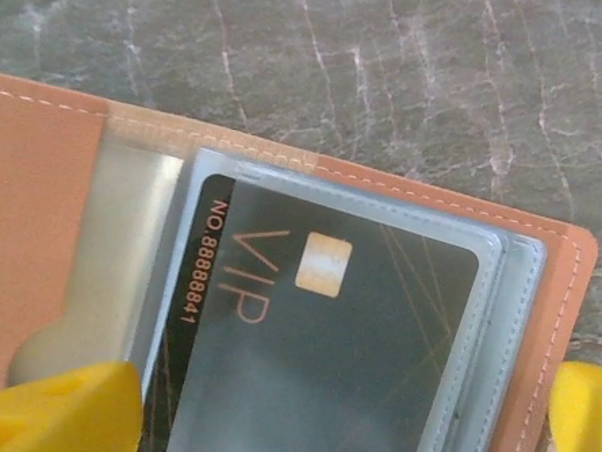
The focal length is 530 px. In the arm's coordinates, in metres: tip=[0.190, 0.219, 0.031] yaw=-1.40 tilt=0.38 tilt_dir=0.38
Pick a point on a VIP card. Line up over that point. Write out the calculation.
VIP card: pixel (340, 330)
Going straight down, the gripper lands at: (350, 369)
Error right in the image: about -0.002 m
Error up in the image: about 0.007 m
Image right, in the arm's axes = (cos(yaw), sin(yaw)) = (cos(-1.40), sin(-1.40)) = (0.170, -0.985)
Image up, in the arm's axes = (-sin(yaw), cos(yaw)) = (0.985, 0.170)
Move = error right * image right + error up * image up = -0.002 * (0.170, -0.985) + 0.007 * (0.985, 0.170) = (0.007, 0.003) m
Goal = tip + move = (0.190, 0.219) + (0.007, 0.003) = (0.197, 0.222) m
Length of the move = sqrt(0.007^2 + 0.003^2) = 0.008 m
Lined up before moving (within 0.02 m)? 0.008 < 0.02, so yes
